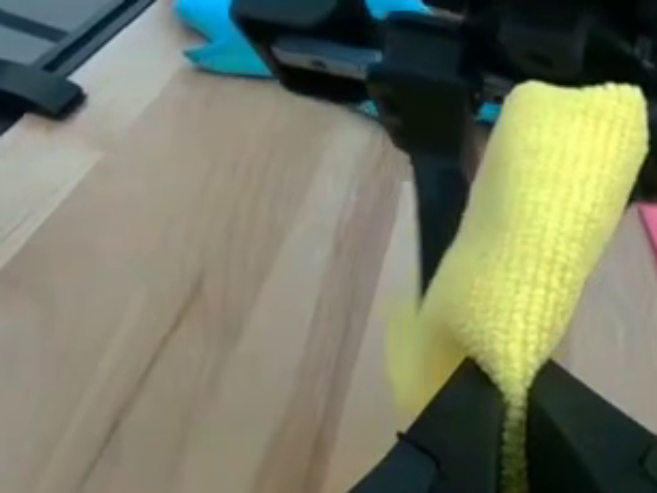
Using depth, how far is pixel column 50, row 220 from pixel column 210, row 118? Report lengths in centimetres. Round it. 11 centimeters
Along the viewing direction, how far away is pixel column 210, row 118? Report lengths in centimetres. Round it. 38 centimeters
How far away does pixel column 50, row 220 sit from the point where this was shot? Report lengths in centimetres. Round it. 31 centimeters
What is the distance between the camera and pixel column 261, row 178? Report lengths in centimetres. Round it. 35 centimeters
Say the depth of pixel column 611, row 252. Report lengths in centimetres. Round it. 36 centimeters
Distance of pixel column 111, row 227 relative to pixel column 261, row 178? Report lengths in centimetres. Round it. 8 centimeters
What's the z-distance of pixel column 111, row 227 from the camera? Report lengths in centimetres. Round it. 31 centimeters
What depth would a depth sensor at the camera report for pixel column 233, row 489? Report lengths in centimetres. Round it. 23 centimeters
